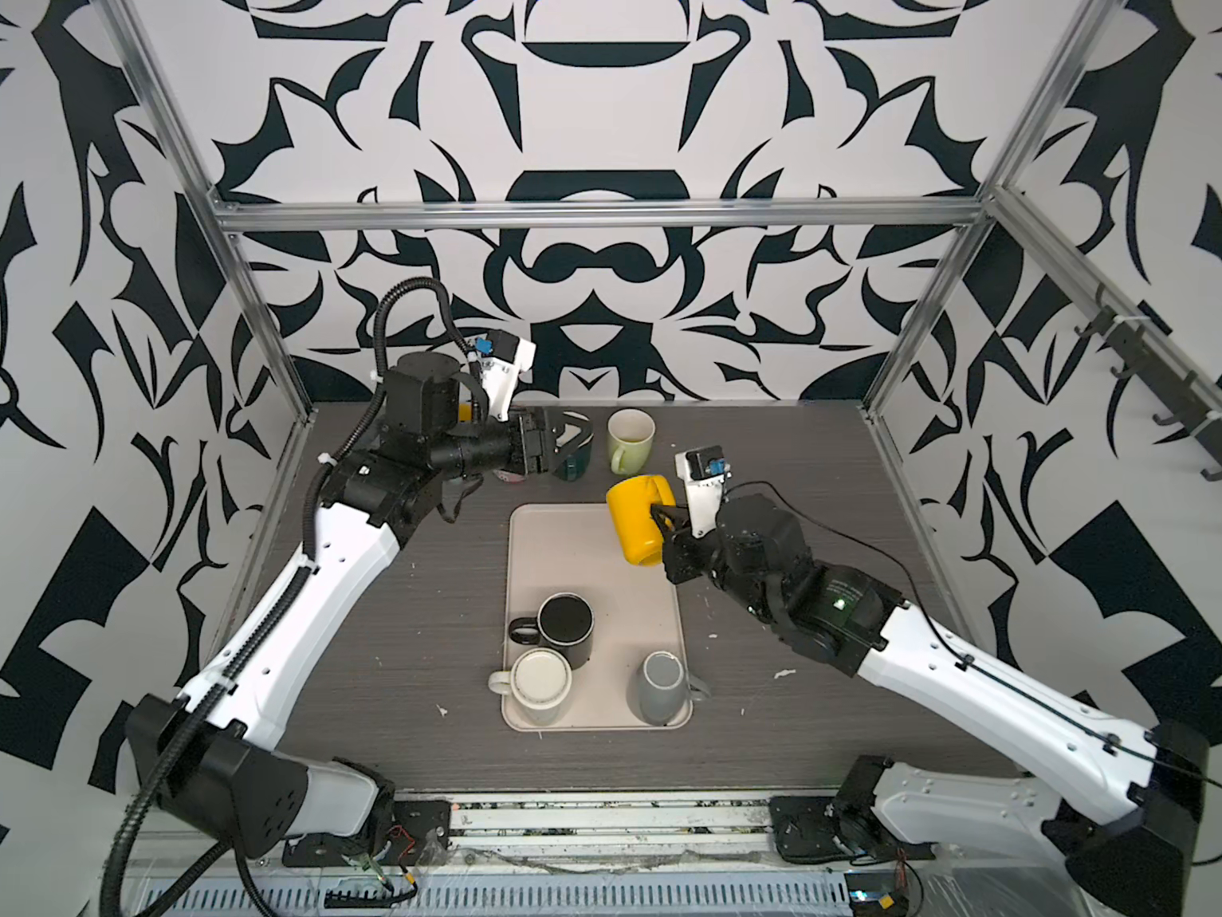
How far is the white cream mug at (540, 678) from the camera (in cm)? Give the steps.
Opposite edges: (517, 706), (562, 651)
True span ≈ 9.0 cm
Span in pixels = √((562 − 517)² + (706 − 651)²) = 71 px
Focal length ≈ 600 px
Depth = focal length × true span / span in pixels = 600 × 9.0 / 71 = 76.1 cm
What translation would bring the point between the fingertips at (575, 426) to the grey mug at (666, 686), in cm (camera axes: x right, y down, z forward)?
11.9, 32.8, 8.3
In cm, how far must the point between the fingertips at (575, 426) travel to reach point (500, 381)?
11.0
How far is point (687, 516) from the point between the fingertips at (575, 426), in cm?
16.3
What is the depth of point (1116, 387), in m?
0.74
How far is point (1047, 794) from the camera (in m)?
0.50
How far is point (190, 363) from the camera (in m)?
0.92
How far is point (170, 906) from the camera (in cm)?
40.9
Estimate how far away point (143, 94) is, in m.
0.81
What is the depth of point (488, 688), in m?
0.83
